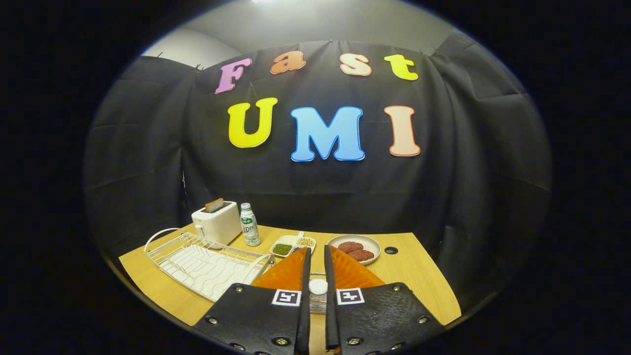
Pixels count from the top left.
> Does the camera see the spot at pixel 316,125 from a shorter distance than the plate at 374,246?
A. Yes
B. No
B. No
> Estimate the real-world distance between the wooden table at 419,281 and the toaster at 217,224.
A. 17.3 cm
B. 35.0 cm
C. 70.6 cm
C. 70.6 cm
> Looking at this photo, is the spot at pixel 268,128 farther from the camera than the toaster at 217,224?
A. No
B. Yes
B. Yes
> How far from the camera would you say the bottle at 250,225 is?
A. 25.7 cm
B. 53.8 cm
B. 53.8 cm
> Camera distance of the wooden table at 419,281?
A. 31.6 cm
B. 9.3 cm
C. 17.2 cm
A. 31.6 cm
